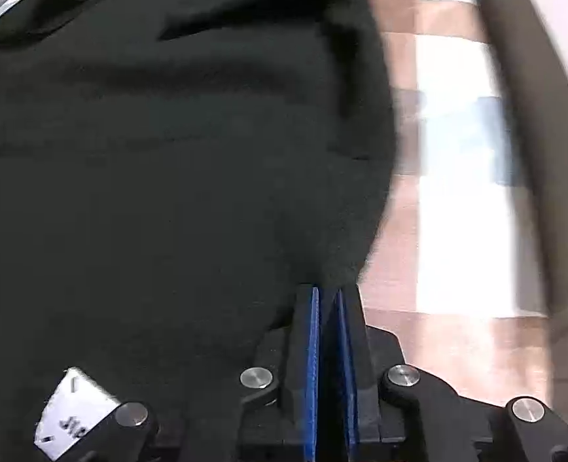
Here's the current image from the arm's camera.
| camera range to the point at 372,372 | 86mm |
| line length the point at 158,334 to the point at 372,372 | 97mm |
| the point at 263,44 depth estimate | 241mm |
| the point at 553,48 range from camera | 153mm |
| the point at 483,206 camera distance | 178mm |
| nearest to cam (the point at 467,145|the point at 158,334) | The point at 158,334 |
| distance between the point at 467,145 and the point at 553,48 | 73mm |
